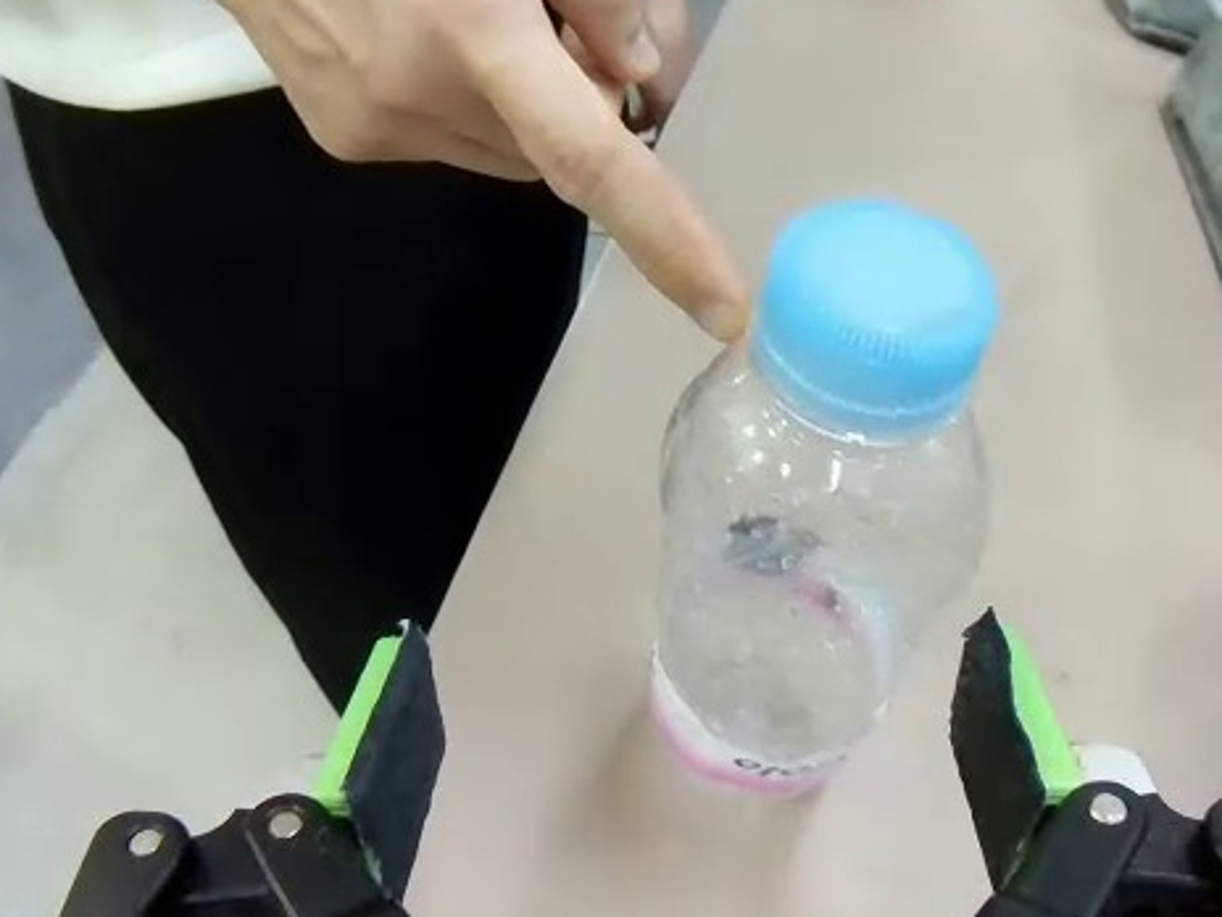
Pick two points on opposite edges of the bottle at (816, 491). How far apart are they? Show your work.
Physical size ~ 5.3 cm
Edge pixels: (663, 483), (989, 501)
Size in pixels = sqrt((989 - 663)**2 + (501 - 483)**2) = 326 px
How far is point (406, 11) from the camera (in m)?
0.19
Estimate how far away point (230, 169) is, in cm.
34.9
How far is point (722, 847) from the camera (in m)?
0.23
